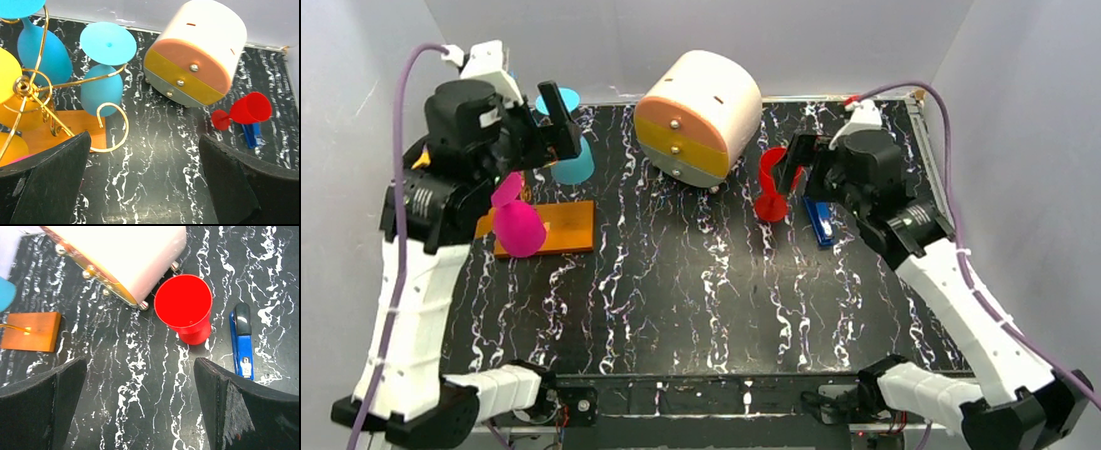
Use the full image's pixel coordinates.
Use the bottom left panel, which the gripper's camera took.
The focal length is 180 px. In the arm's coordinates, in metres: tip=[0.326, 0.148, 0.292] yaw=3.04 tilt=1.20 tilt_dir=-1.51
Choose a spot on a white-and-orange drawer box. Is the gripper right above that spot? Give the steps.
White-and-orange drawer box: at (117, 249)
Going straight down, the gripper lands at: (189, 380)
Error right in the picture ≈ -0.064 m
Error up in the picture ≈ 0.180 m
Picture right, in the arm's axes = (cos(yaw), sin(yaw)) = (cos(3.04), sin(3.04)) = (-0.995, 0.101)
Picture up, in the arm's axes = (-sin(yaw), cos(yaw)) = (-0.101, -0.995)
Move = error right * picture right + error up * picture up = -0.064 * (-0.995, 0.101) + 0.180 * (-0.101, -0.995) = (0.045, -0.186) m
New position = tip + move = (0.326, 0.148) + (0.045, -0.186) = (0.371, -0.038) m
Distance to move = sqrt(0.045^2 + (-0.186)^2) = 0.191 m
Lined up (within 0.02 m)? 0.191 >= 0.02, so no
